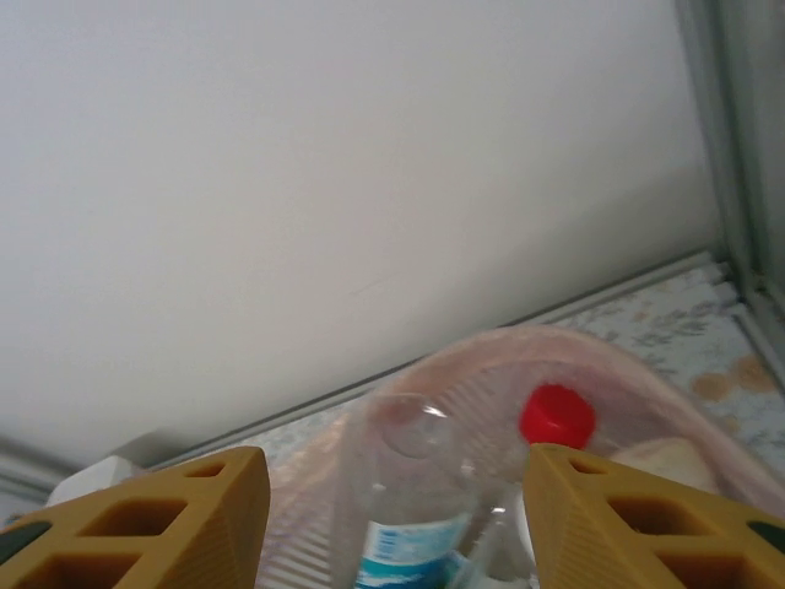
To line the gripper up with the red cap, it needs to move 7 cm right.
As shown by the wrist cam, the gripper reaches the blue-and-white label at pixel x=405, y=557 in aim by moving down.
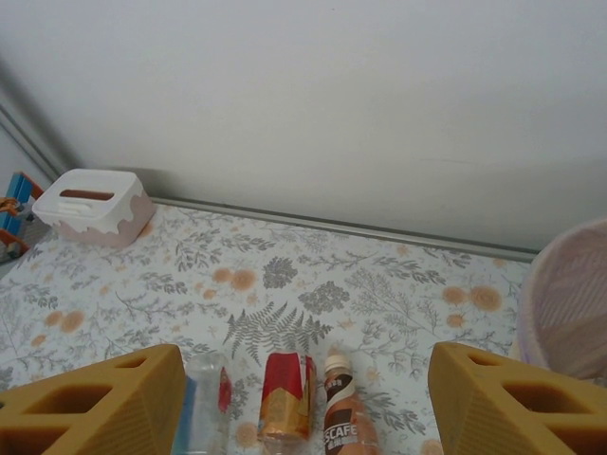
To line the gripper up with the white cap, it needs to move 4 cm right.
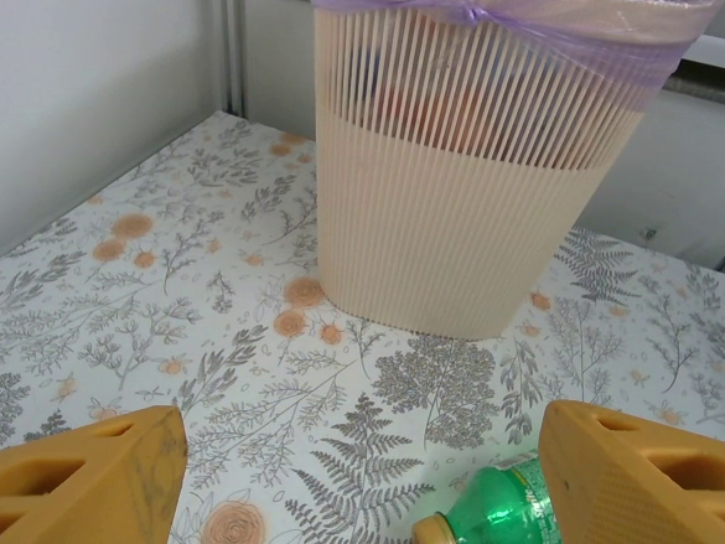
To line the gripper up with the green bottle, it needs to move 9 cm right.
